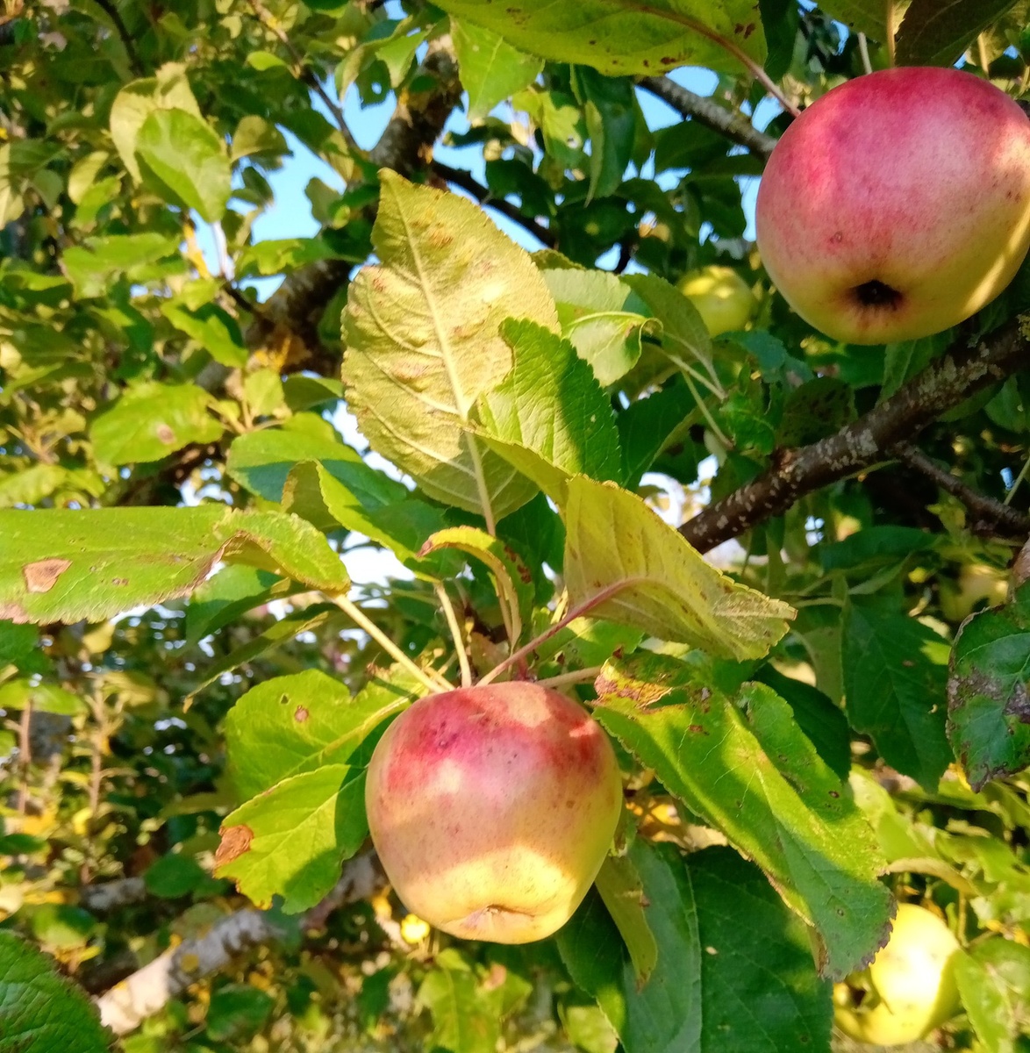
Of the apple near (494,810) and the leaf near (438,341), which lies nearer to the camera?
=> The apple
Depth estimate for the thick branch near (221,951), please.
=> ~53.6 centimeters
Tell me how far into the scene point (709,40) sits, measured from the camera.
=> ~32.6 centimeters
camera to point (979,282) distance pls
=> ~29.5 centimeters
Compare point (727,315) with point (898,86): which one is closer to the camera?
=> Point (898,86)
